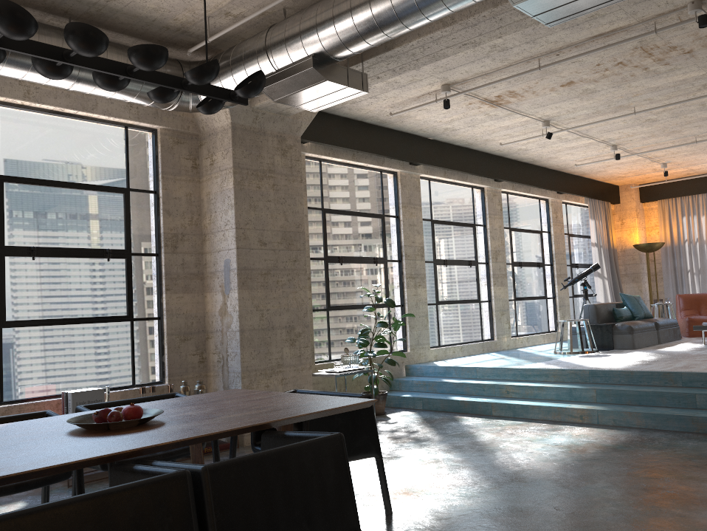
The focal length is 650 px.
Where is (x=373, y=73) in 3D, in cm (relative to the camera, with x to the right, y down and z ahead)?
(18, -170, 579)

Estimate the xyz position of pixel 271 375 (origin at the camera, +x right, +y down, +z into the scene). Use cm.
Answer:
(-82, 110, 656)

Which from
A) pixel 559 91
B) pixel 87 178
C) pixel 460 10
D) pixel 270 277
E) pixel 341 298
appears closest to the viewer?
pixel 460 10

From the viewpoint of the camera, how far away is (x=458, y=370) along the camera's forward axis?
8.33 metres

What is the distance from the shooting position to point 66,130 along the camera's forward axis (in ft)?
19.5

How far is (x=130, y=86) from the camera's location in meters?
5.61

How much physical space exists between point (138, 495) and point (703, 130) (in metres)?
10.2

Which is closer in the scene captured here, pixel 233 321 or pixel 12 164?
pixel 12 164

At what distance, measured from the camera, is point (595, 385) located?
23.0 feet

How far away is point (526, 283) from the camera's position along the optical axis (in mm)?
11663

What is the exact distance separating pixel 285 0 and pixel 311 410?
11.7ft

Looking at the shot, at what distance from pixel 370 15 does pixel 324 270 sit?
4.01m

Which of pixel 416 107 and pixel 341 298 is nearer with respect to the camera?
pixel 416 107

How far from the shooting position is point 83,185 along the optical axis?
5.99m

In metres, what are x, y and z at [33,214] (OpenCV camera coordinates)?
(-2.76, -0.44, 5.66)

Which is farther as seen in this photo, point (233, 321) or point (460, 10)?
point (233, 321)

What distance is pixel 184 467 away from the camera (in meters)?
2.34

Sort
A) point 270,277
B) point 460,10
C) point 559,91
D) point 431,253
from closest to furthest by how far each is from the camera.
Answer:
1. point 460,10
2. point 270,277
3. point 559,91
4. point 431,253

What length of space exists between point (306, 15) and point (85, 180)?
261 cm

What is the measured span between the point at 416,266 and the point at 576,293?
17.1ft

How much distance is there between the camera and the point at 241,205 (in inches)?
255

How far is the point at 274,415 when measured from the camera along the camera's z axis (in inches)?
125

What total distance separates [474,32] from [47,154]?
12.5 ft
